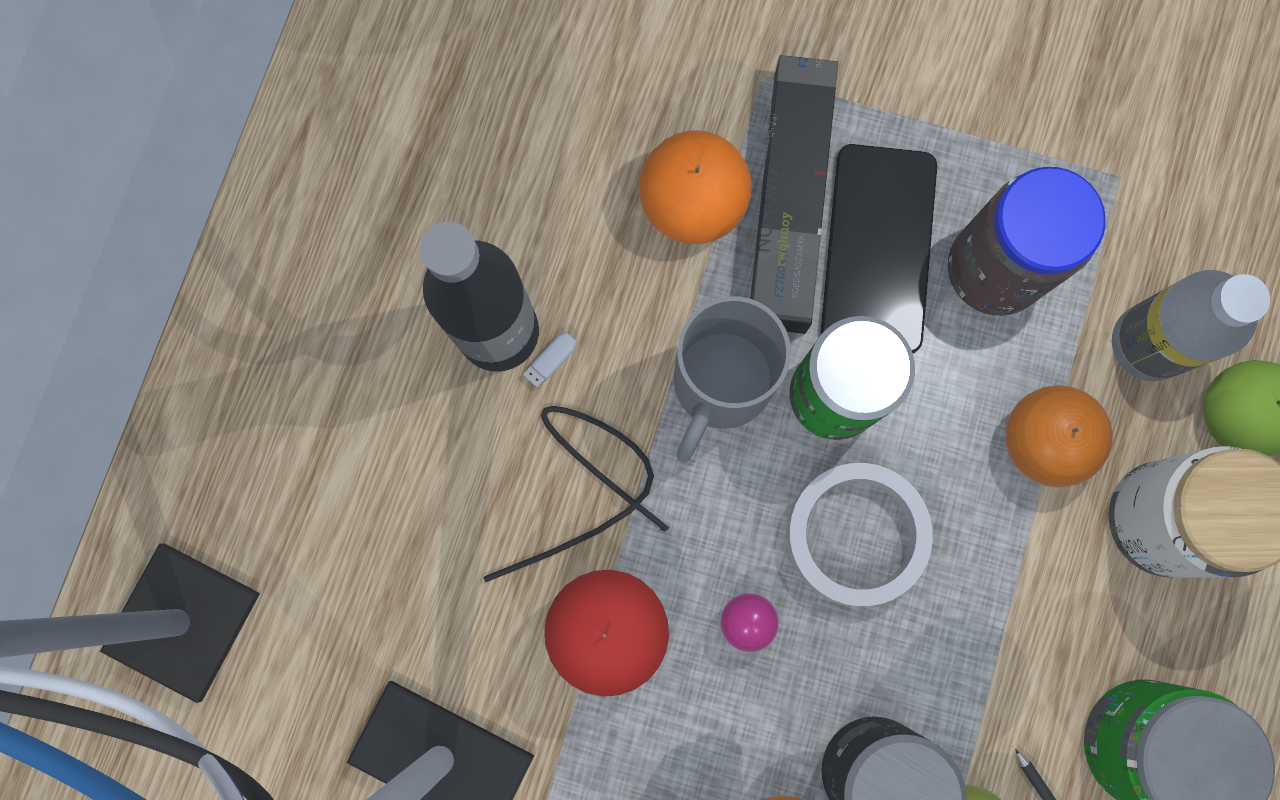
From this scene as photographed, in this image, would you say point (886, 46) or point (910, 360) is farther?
point (886, 46)

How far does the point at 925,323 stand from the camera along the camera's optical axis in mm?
912

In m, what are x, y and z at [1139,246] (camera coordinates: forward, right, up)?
(0.920, 0.364, 0.112)

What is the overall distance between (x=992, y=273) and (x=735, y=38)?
0.272m

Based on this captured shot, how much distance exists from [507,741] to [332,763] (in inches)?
4.82

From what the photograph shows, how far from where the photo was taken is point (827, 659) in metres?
0.879

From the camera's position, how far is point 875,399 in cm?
78.2

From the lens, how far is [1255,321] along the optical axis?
0.798 metres

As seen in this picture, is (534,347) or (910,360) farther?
(534,347)

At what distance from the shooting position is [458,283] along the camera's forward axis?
2.316ft

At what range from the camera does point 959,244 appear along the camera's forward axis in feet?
2.888

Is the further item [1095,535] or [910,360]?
[1095,535]

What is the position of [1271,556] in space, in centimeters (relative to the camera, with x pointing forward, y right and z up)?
(76.8, 38.5, -9.5)

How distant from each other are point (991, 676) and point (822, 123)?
15.96 inches

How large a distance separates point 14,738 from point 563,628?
0.370 metres

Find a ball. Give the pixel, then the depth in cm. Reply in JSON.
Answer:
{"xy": [749, 622], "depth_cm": 84.4}

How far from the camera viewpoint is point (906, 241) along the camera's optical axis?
91.2 centimetres

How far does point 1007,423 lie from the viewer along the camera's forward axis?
2.860 ft
